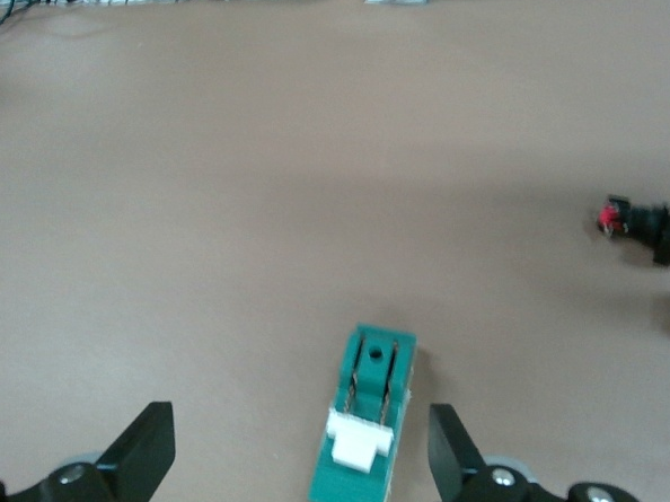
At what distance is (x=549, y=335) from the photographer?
0.31 meters

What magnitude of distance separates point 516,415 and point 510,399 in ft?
0.04

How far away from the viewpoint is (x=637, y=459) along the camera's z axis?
0.26 meters

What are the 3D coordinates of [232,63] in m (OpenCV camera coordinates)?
(-0.132, -0.241, 0.566)

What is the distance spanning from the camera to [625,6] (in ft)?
1.73

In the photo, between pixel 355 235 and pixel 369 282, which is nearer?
pixel 369 282

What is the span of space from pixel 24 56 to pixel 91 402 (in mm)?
596

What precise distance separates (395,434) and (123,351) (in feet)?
0.74

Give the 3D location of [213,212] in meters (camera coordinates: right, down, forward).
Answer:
(-0.117, -0.037, 0.421)

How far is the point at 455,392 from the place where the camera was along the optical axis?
0.30 meters

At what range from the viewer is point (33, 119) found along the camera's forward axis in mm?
557

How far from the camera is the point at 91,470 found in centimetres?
10.6

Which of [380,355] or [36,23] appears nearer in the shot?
[380,355]

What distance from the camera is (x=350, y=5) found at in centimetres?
61.4

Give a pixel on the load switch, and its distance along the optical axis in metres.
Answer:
(367, 432), 0.250 metres

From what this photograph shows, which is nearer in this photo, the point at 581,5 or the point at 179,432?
the point at 179,432

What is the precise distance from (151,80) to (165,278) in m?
0.32

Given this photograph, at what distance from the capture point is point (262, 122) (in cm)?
49.0
